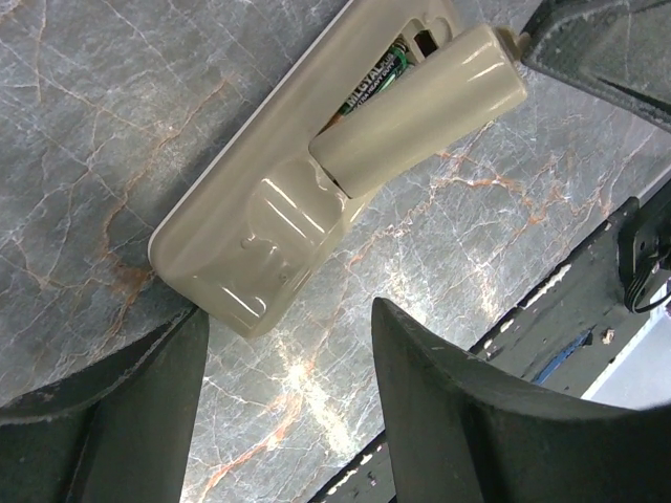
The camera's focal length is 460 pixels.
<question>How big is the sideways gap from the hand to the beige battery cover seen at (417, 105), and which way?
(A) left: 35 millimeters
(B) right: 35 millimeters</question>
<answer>B</answer>
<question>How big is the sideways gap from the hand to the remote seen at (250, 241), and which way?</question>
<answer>Left: 10 millimeters</answer>
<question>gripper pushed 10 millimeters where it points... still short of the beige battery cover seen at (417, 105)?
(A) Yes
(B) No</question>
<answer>A</answer>
